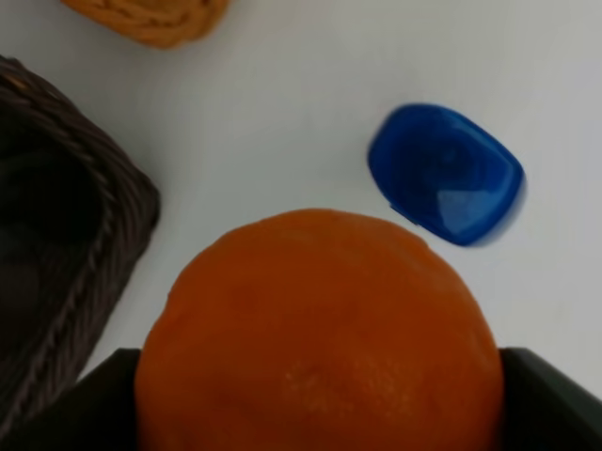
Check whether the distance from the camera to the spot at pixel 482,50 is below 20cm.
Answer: no
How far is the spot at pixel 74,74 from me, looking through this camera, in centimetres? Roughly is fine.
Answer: The spot at pixel 74,74 sits about 34cm away.
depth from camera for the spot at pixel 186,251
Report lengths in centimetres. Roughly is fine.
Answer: The camera is 35cm from the spot at pixel 186,251.
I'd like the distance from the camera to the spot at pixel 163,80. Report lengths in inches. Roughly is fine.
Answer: Somewhere near 13in.
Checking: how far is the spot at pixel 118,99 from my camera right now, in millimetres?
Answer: About 338mm from the camera.
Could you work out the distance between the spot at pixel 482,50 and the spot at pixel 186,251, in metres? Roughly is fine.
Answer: Around 0.20m, point to point.
